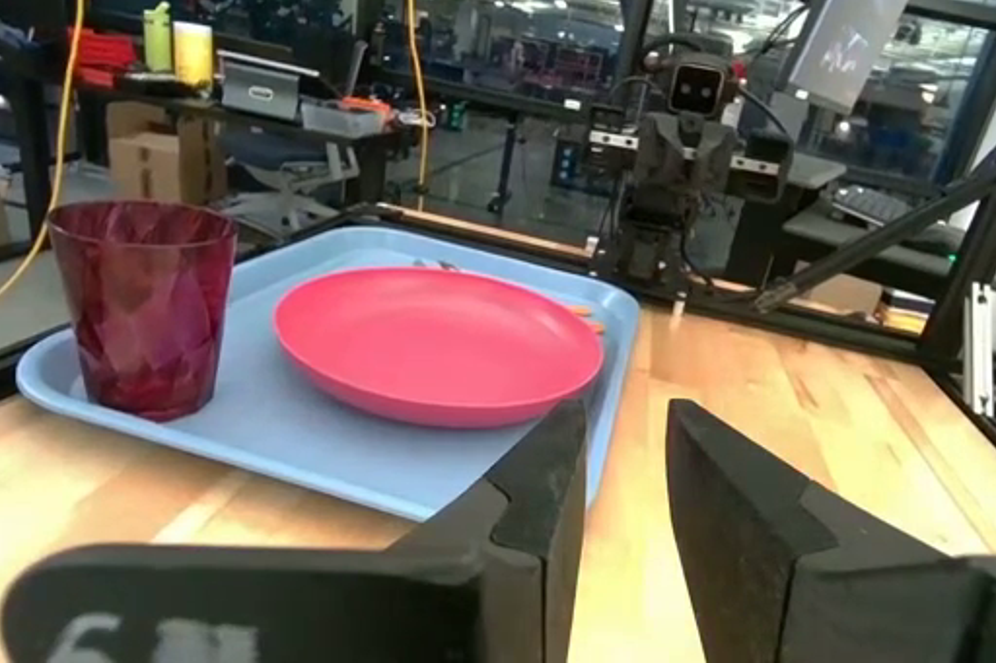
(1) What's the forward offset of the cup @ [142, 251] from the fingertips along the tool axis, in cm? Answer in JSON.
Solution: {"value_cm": 22.6}
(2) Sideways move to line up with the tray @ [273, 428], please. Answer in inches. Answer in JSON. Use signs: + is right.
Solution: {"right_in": -7.7}
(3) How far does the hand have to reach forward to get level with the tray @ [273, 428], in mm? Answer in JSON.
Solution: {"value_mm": 253}
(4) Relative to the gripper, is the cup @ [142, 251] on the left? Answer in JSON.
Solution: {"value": true}
